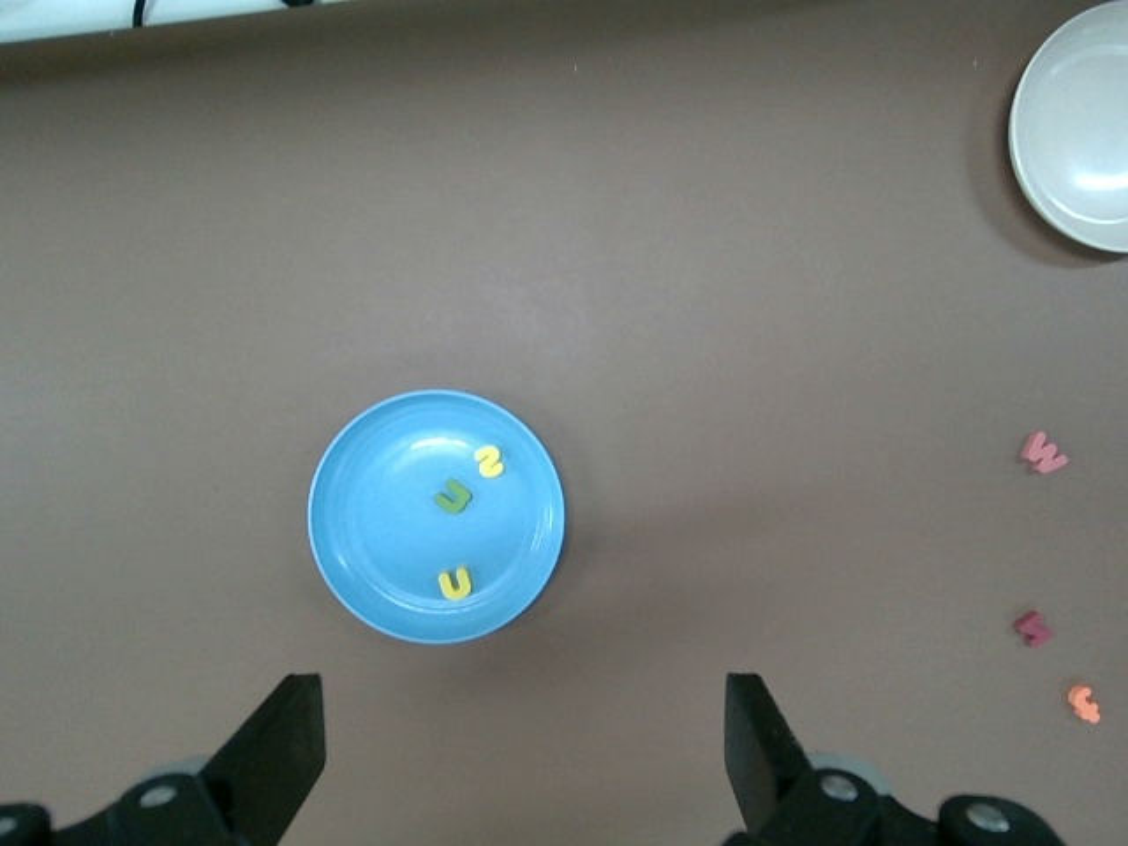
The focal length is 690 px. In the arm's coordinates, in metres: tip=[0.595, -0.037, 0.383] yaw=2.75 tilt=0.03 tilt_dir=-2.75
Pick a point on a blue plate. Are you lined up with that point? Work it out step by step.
Blue plate: at (436, 497)
Spot straight below the gripper: (546, 480)
Offset right in the picture ≈ -0.087 m
Offset up in the picture ≈ -0.013 m
Picture right, in the arm's axes = (cos(yaw), sin(yaw)) = (cos(2.75), sin(2.75)) = (-0.924, 0.382)
Picture up, in the arm's axes = (-sin(yaw), cos(yaw)) = (-0.382, -0.924)
Move = offset right × picture right + offset up × picture up = -0.087 × (-0.924, 0.382) + (-0.013) × (-0.382, -0.924) = (0.085, -0.021) m
Target = tip + move = (0.595, -0.037) + (0.085, -0.021) = (0.680, -0.058) m
Distance to move = √(0.085² + (-0.021)²) = 0.088 m
Lined up (within 0.02 m)? 0.088 ≥ 0.02, so no
